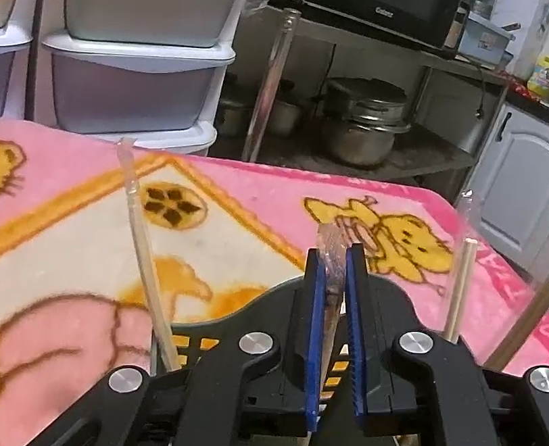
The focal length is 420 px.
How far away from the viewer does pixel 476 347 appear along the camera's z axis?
15.84 inches

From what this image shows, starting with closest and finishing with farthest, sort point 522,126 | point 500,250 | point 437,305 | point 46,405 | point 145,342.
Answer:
point 46,405
point 145,342
point 437,305
point 522,126
point 500,250

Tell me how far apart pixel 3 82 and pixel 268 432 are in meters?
0.68

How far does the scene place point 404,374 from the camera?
0.08 metres

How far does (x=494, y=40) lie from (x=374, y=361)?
157.6cm

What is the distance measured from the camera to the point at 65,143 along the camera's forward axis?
1.685 ft

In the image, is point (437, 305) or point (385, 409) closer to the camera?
point (385, 409)

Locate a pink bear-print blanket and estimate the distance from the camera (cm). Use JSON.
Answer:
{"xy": [60, 276], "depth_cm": 34.1}

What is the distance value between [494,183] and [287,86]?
3.320ft

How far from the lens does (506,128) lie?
4.818ft

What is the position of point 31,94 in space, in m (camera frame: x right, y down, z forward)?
(-0.407, -0.191, 0.580)

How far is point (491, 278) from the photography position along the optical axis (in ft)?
1.71

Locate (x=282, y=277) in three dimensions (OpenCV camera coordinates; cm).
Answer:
(0.8, 5.7, 43.3)

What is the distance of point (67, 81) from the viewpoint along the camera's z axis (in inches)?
22.76

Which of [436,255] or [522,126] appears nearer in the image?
[436,255]

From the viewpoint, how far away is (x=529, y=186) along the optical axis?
57.03 inches

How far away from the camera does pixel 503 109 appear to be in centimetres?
145.7

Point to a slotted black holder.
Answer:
(202, 343)

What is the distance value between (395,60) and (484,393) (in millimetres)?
1665
